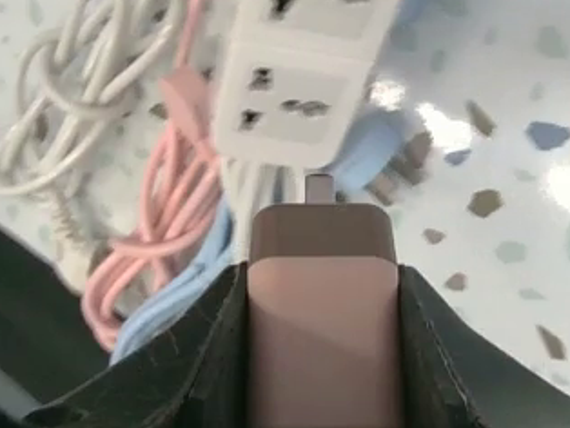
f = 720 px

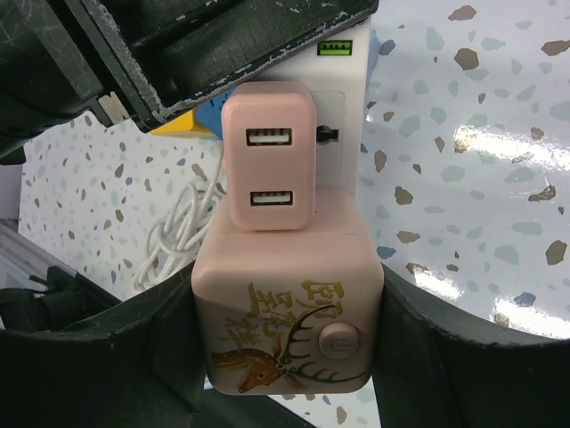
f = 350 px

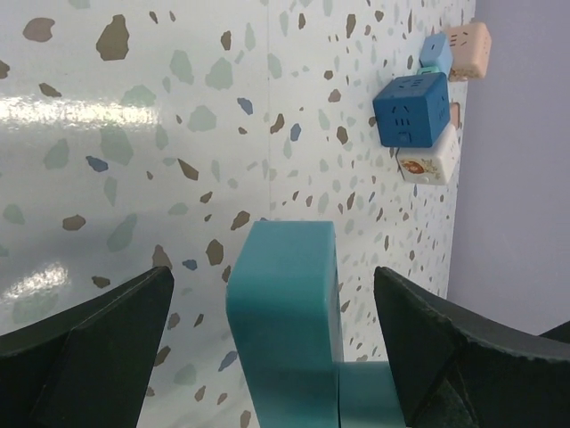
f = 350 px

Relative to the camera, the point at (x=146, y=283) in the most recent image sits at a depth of 4.8 inches.
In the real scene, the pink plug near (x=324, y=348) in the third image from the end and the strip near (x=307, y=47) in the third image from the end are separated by 5.3 inches, point to point.
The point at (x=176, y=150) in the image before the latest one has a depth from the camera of 18.2 inches.
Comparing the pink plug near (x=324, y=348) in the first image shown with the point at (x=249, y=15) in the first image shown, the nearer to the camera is the pink plug near (x=324, y=348) in the first image shown.
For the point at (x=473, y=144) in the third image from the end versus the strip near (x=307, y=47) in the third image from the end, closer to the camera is the strip near (x=307, y=47) in the third image from the end.
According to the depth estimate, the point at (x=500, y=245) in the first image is 12.6 inches from the camera.
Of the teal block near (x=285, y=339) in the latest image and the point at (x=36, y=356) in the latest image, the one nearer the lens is the point at (x=36, y=356) in the latest image.
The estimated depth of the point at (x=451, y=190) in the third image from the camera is 24.7 inches.
